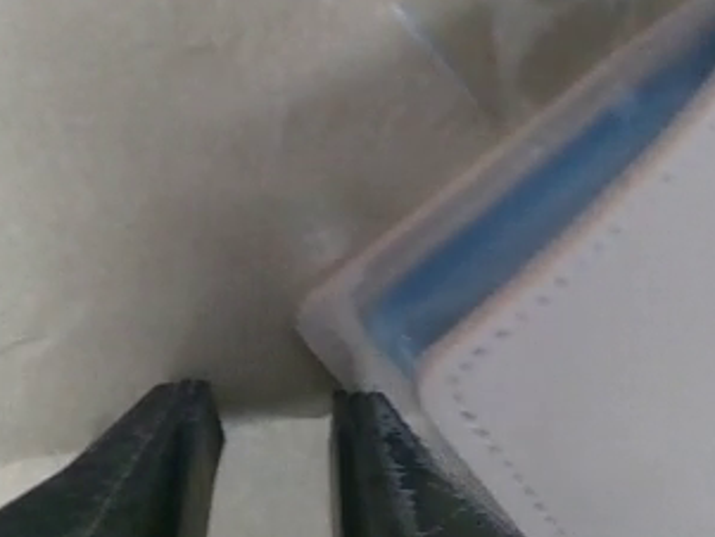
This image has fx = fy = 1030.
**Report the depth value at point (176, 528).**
Approx. 11.4cm.

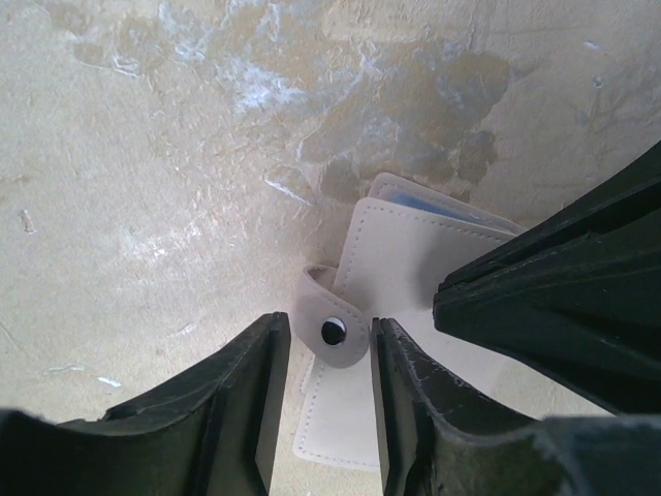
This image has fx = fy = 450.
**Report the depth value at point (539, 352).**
Approx. 12.8cm.

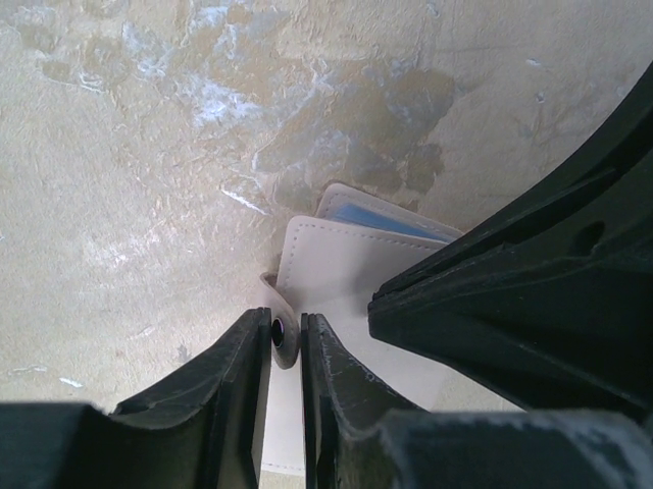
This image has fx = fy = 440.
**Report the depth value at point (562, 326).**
Approx. 11.7cm.

